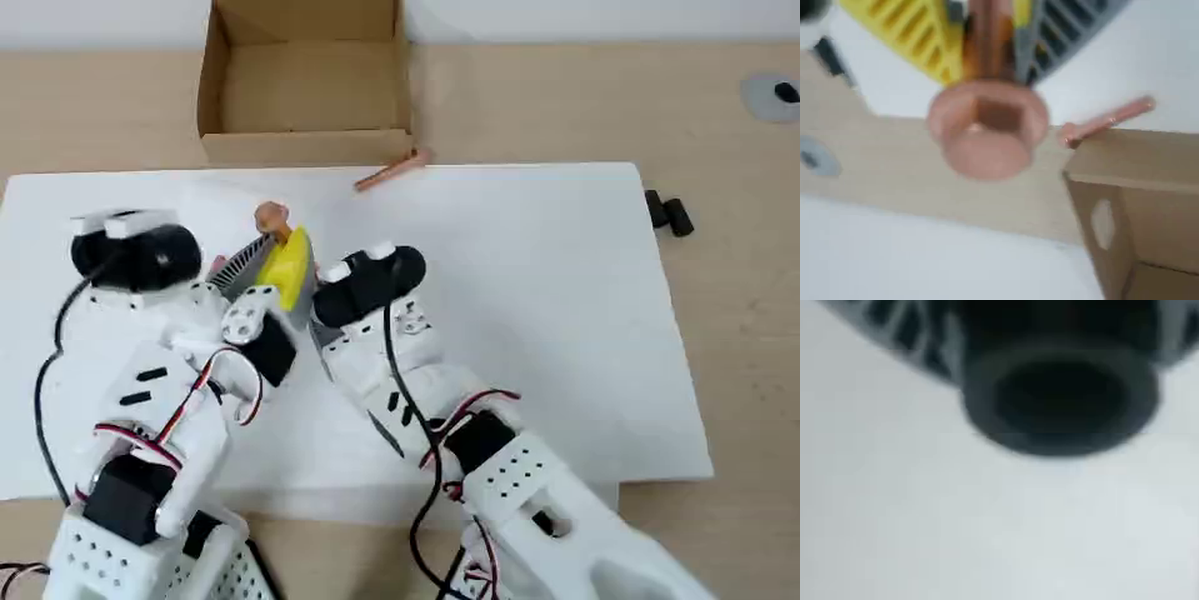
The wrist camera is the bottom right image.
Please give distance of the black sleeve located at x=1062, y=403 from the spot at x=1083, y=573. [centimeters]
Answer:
Approximately 15 centimeters.
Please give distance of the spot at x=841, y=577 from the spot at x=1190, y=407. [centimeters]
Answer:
Approximately 16 centimeters.
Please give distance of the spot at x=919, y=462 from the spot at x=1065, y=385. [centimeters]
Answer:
Approximately 19 centimeters.
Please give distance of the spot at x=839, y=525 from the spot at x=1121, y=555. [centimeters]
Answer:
Approximately 12 centimeters.
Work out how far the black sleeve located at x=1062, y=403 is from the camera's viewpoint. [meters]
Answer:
Approximately 0.07 meters.
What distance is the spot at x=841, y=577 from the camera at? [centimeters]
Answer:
Approximately 23 centimeters.
